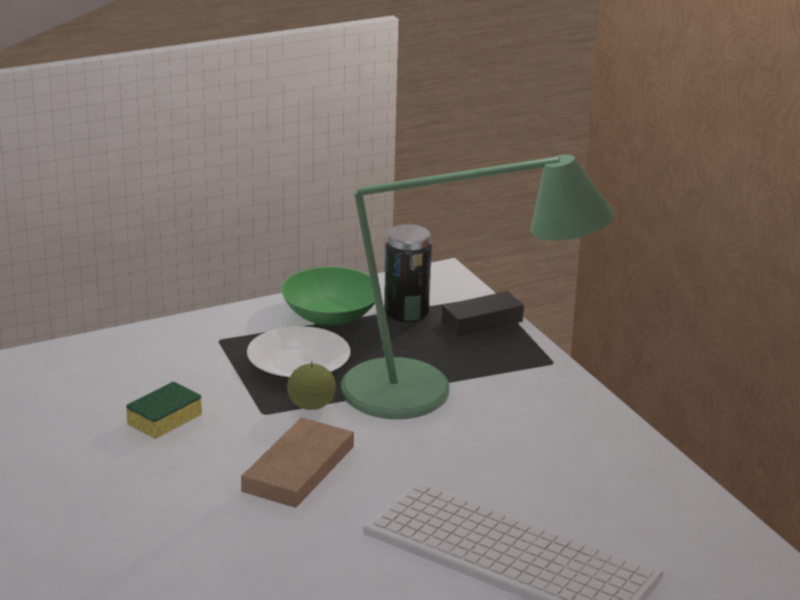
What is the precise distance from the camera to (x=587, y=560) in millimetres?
2176

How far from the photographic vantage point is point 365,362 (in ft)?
8.519

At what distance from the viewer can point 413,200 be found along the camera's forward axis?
5334 millimetres

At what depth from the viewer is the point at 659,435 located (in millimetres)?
2472

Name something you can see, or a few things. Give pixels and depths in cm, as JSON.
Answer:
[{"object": "jar", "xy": [407, 273], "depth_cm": 270.3}, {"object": "block", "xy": [482, 313], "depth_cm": 271.7}]

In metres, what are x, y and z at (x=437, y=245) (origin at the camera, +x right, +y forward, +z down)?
(0.108, 5.060, -0.157)

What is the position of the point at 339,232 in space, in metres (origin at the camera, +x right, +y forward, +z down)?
(-0.108, 3.137, -0.120)

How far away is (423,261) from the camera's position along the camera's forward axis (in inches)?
106.41

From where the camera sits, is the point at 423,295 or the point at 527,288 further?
the point at 527,288

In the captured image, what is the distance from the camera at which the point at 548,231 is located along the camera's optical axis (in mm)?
2335

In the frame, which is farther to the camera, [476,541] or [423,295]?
[423,295]

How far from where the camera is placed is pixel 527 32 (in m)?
6.742

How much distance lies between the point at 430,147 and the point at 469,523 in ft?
11.655

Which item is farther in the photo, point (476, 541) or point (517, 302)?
point (517, 302)

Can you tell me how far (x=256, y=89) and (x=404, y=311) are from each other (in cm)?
48.8

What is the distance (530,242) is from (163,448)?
280.0 centimetres

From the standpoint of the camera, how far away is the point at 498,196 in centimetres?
537.6

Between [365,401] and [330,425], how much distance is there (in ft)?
0.302
